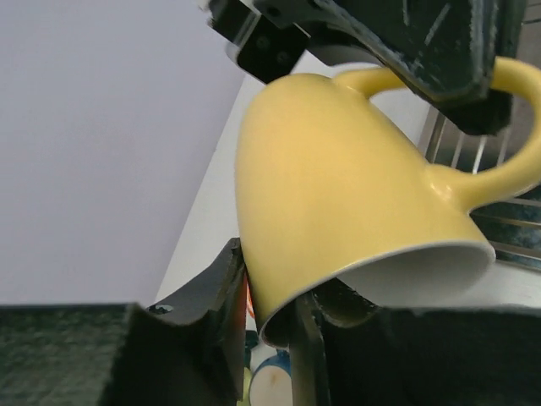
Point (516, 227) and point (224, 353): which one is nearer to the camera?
Point (224, 353)

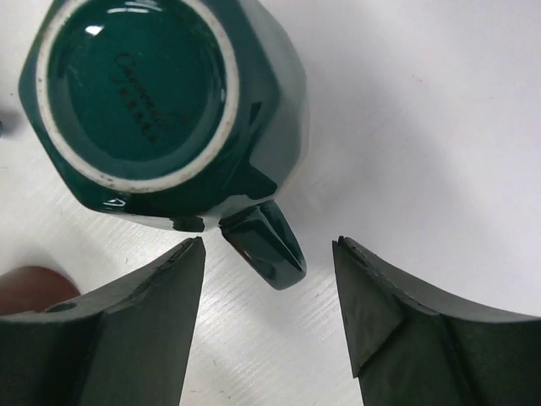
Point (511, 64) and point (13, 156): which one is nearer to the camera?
Point (511, 64)

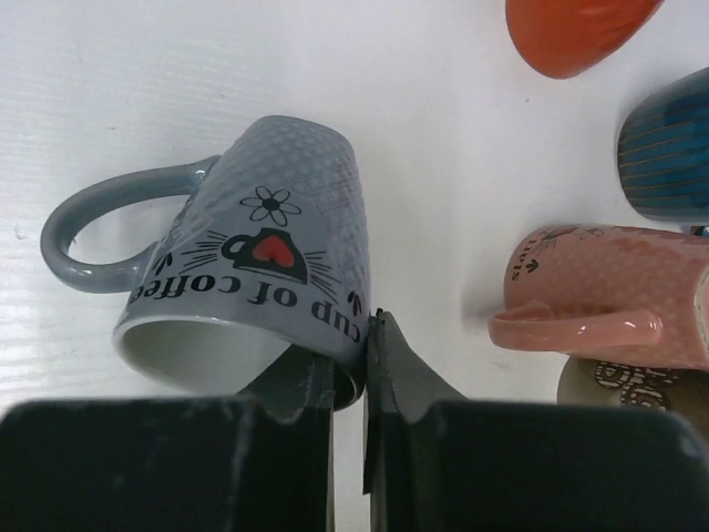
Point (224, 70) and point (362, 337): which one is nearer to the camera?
Point (362, 337)

